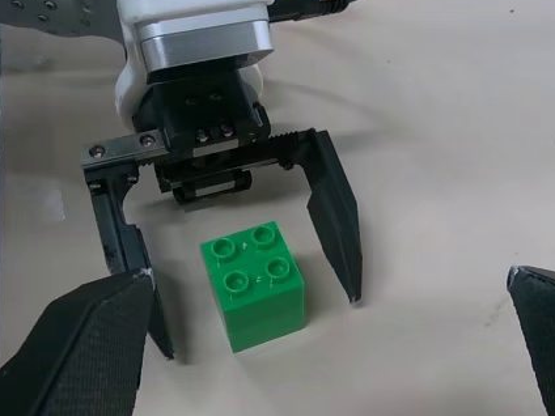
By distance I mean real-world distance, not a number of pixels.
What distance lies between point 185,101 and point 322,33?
163 millimetres

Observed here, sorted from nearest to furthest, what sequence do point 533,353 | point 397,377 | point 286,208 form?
point 533,353 → point 397,377 → point 286,208

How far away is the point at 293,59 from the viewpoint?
12.54 inches

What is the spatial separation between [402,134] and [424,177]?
0.03 m

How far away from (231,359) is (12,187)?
0.14 m

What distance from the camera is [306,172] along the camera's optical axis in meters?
0.24

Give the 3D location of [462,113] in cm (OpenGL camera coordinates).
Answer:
(10.3, 5.3, -28.8)

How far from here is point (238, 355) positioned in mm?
201

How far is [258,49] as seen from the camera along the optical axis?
163 millimetres

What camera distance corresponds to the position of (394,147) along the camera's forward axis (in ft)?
0.89

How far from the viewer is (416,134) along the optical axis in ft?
0.91

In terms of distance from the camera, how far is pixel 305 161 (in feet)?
0.77

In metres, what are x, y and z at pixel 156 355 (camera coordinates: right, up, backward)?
(-0.048, -0.058, -0.202)

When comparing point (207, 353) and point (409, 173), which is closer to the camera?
point (207, 353)

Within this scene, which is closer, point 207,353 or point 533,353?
point 533,353

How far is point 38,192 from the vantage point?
25.5 cm

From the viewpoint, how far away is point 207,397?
19.1 centimetres

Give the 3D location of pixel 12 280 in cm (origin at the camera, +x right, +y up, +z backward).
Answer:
(-11.5, -3.2, -22.4)

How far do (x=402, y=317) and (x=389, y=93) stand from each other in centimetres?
14.3

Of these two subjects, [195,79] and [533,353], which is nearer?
[533,353]

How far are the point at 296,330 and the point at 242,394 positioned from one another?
0.108 feet

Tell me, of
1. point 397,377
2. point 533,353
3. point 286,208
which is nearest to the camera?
point 533,353

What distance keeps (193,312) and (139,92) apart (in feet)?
0.30
